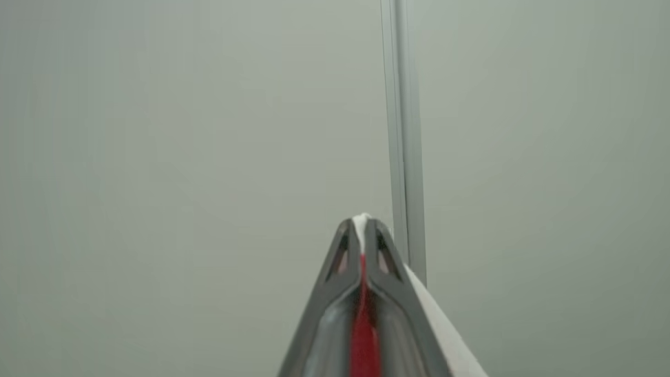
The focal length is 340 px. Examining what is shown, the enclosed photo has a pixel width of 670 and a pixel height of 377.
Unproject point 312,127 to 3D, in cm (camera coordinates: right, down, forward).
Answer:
(-3.4, -9.4, 53.2)

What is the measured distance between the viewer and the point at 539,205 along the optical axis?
2.158 ft

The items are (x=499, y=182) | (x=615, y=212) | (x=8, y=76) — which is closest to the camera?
(x=8, y=76)

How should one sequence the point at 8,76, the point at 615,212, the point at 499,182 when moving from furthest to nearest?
the point at 615,212
the point at 499,182
the point at 8,76

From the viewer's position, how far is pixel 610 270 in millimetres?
714

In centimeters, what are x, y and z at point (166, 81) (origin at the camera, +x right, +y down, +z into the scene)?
(-23.1, -14.7, 48.5)

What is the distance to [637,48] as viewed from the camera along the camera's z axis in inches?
27.20

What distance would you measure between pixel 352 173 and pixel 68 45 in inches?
16.44

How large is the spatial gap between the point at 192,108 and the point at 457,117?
0.434 metres

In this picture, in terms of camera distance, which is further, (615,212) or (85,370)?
(615,212)

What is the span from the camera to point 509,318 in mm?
658

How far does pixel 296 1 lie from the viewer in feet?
1.685

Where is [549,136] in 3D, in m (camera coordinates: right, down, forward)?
(0.438, -0.105, 0.651)

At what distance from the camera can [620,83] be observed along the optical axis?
682 mm

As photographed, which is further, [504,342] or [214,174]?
[504,342]

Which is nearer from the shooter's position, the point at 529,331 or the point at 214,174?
the point at 214,174

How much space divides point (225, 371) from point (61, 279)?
0.255 m

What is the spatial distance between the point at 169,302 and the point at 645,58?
42.33 inches

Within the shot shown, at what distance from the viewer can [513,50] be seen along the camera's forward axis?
0.616m

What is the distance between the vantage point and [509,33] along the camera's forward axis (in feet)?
2.009

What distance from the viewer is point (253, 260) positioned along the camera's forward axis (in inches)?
20.60

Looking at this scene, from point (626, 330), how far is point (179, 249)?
97.9cm

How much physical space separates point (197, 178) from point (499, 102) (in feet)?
1.773
